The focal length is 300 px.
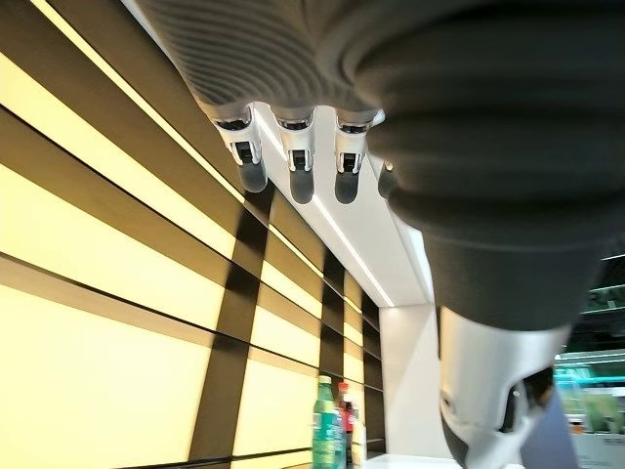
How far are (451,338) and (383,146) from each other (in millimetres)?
53

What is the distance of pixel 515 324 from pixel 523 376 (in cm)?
2.1

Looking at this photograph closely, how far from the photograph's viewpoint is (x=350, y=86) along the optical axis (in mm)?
76

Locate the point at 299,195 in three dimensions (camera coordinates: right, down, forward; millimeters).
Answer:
(-12, -35, 190)

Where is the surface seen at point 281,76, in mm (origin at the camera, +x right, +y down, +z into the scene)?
(-10, -48, 84)

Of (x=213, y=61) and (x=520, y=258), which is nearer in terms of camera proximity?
(x=520, y=258)

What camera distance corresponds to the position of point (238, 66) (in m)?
0.082

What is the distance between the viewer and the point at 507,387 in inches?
3.14

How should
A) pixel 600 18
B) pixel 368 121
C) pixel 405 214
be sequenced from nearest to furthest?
pixel 600 18
pixel 405 214
pixel 368 121

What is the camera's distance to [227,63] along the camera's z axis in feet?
0.267

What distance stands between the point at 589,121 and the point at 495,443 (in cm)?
8.8

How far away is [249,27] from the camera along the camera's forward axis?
0.070 metres

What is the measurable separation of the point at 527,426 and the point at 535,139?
82mm

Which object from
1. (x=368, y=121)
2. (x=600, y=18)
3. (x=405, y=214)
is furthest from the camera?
(x=368, y=121)

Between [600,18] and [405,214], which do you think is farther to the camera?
[405,214]

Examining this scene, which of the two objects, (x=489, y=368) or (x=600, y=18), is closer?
(x=600, y=18)

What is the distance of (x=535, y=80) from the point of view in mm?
48

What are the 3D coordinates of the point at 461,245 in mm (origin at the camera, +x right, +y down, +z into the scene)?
(28, -1, 61)

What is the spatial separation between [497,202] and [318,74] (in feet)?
0.181

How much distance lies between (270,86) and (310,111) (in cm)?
3.0

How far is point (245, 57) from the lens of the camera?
0.079 meters

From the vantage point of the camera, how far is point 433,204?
6.2 cm

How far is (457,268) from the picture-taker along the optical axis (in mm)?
66
